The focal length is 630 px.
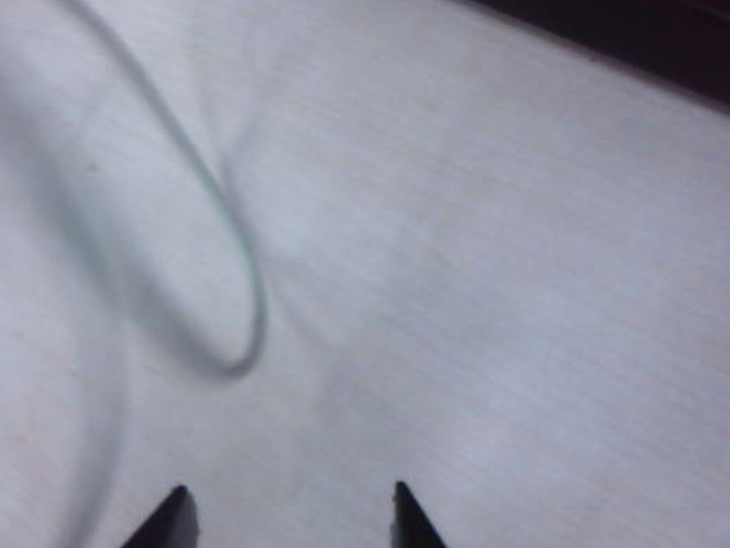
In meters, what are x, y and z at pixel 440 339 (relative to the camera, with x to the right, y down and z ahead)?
(0.019, 0.016, 0.158)

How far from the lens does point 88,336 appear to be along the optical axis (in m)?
0.178

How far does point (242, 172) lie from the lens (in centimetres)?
17.1

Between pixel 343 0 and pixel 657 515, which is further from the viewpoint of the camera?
pixel 343 0

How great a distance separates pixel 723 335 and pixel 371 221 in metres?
0.086

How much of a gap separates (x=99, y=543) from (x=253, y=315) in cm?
7.5

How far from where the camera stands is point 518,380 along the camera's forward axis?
0.154 metres

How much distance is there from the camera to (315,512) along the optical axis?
16.3 cm

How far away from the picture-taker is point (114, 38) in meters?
0.181

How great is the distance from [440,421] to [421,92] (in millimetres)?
83

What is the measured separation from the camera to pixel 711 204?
147 millimetres

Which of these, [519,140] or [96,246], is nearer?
[519,140]

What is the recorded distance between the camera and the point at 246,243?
17.0 centimetres

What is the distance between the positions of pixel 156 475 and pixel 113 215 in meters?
0.072

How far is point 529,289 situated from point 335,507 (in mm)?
73

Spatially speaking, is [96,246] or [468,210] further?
[96,246]

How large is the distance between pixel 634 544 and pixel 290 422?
0.086 metres

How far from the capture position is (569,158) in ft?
0.503

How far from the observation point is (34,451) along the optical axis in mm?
180

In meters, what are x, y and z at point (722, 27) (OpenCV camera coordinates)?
(0.073, -0.050, 0.128)

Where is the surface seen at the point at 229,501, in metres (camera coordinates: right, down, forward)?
(-0.035, 0.059, 0.167)
